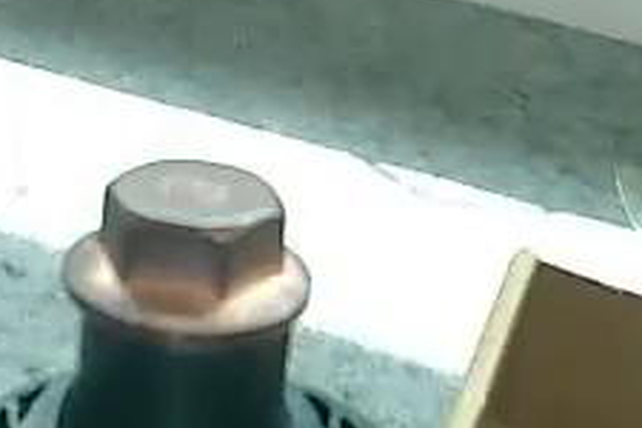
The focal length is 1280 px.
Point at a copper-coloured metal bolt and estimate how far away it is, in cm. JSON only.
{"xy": [189, 261], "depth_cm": 10.3}
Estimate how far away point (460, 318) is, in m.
0.325
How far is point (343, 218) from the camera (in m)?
0.351
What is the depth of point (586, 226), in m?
0.365
